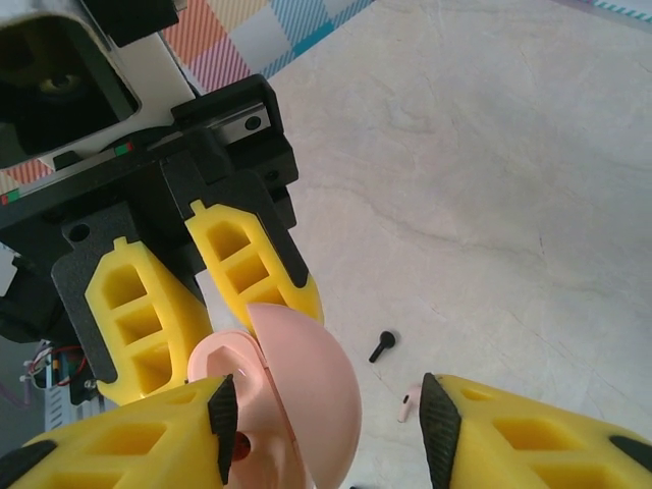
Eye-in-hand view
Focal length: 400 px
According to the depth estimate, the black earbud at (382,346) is thirty-seven centimetres from the camera.
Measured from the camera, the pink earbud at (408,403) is thirty-four centimetres away.
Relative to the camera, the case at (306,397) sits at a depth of nine centimetres.
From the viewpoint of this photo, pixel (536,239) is thirty-seven centimetres away.
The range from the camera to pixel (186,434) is six centimetres.
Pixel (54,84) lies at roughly ten centimetres from the camera.
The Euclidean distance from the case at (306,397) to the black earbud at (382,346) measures twenty-nine centimetres.
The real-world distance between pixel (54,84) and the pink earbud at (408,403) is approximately thirty-three centimetres.
